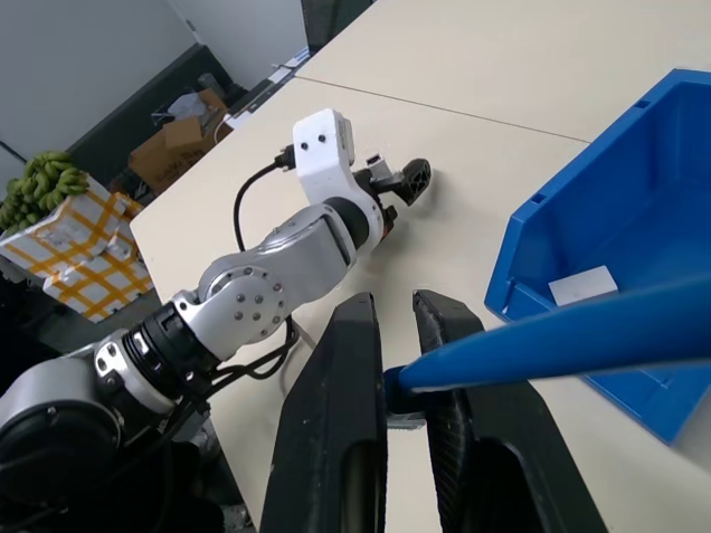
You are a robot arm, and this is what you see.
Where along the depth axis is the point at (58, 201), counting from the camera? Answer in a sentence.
The depth of the point at (58, 201) is 162.7 centimetres.
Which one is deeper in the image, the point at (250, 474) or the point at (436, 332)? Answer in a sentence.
Comparing the point at (436, 332) with the point at (250, 474), the object at greater depth is the point at (250, 474).
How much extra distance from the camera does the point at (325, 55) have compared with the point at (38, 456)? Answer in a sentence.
Subtracting the depth of the point at (38, 456) from that of the point at (325, 55) gives 53.4 centimetres.
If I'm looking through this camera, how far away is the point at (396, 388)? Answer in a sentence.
From the viewpoint of this photo, the point at (396, 388) is 7.7 centimetres away.
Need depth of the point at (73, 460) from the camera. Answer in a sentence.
The distance from the camera to the point at (73, 460) comes out to 23.4 centimetres.
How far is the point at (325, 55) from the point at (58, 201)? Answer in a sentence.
The distance of the point at (325, 55) from the point at (58, 201) is about 138.1 centimetres.
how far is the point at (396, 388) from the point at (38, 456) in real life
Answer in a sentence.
distance from the point at (38, 456) to the point at (396, 388) is roughly 23.7 centimetres
